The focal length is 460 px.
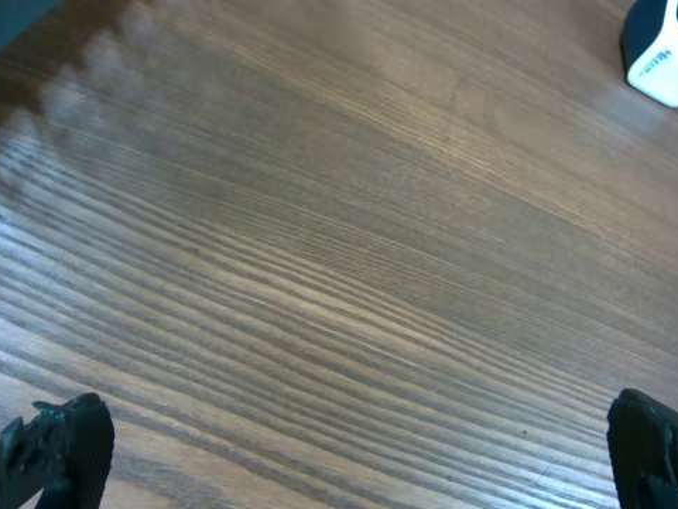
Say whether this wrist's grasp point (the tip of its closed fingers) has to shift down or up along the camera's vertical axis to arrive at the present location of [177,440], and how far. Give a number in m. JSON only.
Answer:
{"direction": "down", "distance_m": 0.049}

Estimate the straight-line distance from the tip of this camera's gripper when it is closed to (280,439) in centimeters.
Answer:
14.4

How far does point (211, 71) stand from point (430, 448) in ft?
0.869

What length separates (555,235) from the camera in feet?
1.128

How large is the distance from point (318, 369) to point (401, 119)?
19.7 centimetres

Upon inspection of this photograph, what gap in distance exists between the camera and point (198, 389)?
0.726 ft

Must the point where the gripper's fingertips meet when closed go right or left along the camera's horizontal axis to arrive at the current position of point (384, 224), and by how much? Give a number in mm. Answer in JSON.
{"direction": "right", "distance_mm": 24}

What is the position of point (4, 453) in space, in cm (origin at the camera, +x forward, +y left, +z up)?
(7.2, 5.0, -3.0)

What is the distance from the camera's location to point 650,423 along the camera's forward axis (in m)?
0.074

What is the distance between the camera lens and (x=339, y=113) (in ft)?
1.056

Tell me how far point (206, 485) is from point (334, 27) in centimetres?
32.2

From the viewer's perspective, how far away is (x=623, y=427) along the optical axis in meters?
0.081

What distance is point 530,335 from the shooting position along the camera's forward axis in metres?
0.297

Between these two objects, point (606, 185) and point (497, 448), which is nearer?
point (497, 448)

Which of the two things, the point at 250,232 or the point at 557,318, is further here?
the point at 557,318

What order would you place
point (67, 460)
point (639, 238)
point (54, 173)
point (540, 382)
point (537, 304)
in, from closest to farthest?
point (67, 460), point (54, 173), point (540, 382), point (537, 304), point (639, 238)

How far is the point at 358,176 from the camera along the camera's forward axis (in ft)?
0.998

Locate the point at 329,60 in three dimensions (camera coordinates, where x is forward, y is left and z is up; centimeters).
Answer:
(34.1, 0.6, 14.4)

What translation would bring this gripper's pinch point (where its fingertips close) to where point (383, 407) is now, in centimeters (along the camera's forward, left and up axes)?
(15.1, -1.8, -4.9)

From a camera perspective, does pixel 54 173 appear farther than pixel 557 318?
No

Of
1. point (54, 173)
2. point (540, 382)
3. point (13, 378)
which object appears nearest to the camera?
point (13, 378)

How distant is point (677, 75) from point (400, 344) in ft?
1.455

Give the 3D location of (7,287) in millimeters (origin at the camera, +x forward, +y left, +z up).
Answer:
(214, 148, -15)

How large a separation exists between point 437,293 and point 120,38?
250 mm

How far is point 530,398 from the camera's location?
0.277m

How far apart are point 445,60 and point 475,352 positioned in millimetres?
253

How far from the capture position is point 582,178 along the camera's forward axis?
385 mm
